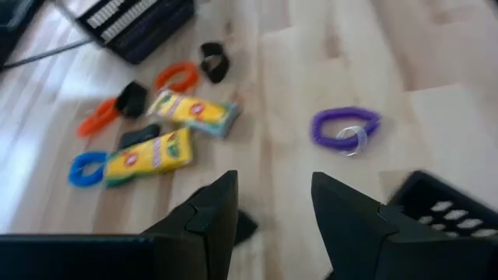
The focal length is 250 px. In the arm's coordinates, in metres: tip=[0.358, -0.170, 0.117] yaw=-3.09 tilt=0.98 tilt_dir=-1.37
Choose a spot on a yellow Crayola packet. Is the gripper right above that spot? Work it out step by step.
Yellow Crayola packet: at (158, 155)
Going straight down, the gripper lands at: (293, 242)
Offset right in the picture ~ -0.120 m
Offset up in the picture ~ 0.082 m
Picture right, in the arm's axes = (cos(yaw), sin(yaw)) = (cos(-3.09), sin(-3.09)) = (-0.999, -0.052)
Picture up, in the arm's axes = (-sin(yaw), cos(yaw)) = (0.052, -0.999)
Move = offset right * picture right + offset up * picture up = -0.120 * (-0.999, -0.052) + 0.082 * (0.052, -0.999) = (0.124, -0.076) m
Goal = tip + move = (0.358, -0.170) + (0.124, -0.076) = (0.482, -0.246) m
Distance to move = sqrt(0.124**2 + (-0.076)**2) = 0.145 m
Lined up (within 0.02 m)? 0.145 >= 0.02, so no
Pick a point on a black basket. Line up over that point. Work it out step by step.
Black basket: at (130, 26)
Going straight down, the gripper lands at: (293, 242)
Offset right in the picture ~ -0.171 m
Offset up in the picture ~ 0.250 m
Picture right, in the arm's axes = (cos(yaw), sin(yaw)) = (cos(-3.09), sin(-3.09)) = (-0.999, -0.052)
Picture up, in the arm's axes = (-sin(yaw), cos(yaw)) = (0.052, -0.999)
Move = offset right * picture right + offset up * picture up = -0.171 * (-0.999, -0.052) + 0.250 * (0.052, -0.999) = (0.184, -0.241) m
Goal = tip + move = (0.358, -0.170) + (0.184, -0.241) = (0.542, -0.411) m
Distance to move = sqrt(0.184**2 + (-0.241)**2) = 0.303 m
Lined up before moving (within 0.02 m)? 0.303 >= 0.02, so no
